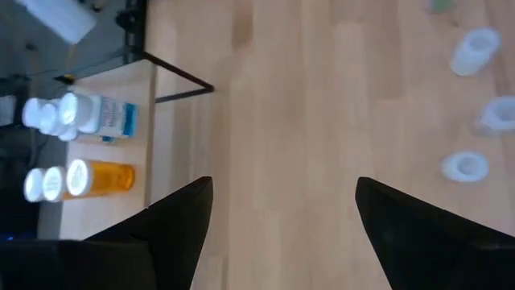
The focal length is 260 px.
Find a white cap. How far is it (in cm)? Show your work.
Location: (54, 180)
Edge pixels: (54, 167), (54, 201)
Apparent span = 201 - 167 = 34 px
Actual span ≈ 4.5 cm
Depth = focal length · actual span / apparent span = 260 · 4.5 / 34 = 34.4 cm
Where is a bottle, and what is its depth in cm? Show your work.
Location: (95, 177)
Edge pixels: (100, 161), (100, 195)
Apparent span = 195 - 161 = 34 px
Actual span ≈ 4.3 cm
Depth = focal length · actual span / apparent span = 260 · 4.3 / 34 = 32.9 cm
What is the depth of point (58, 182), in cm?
32.9
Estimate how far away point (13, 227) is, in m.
2.246
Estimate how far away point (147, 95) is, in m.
0.370
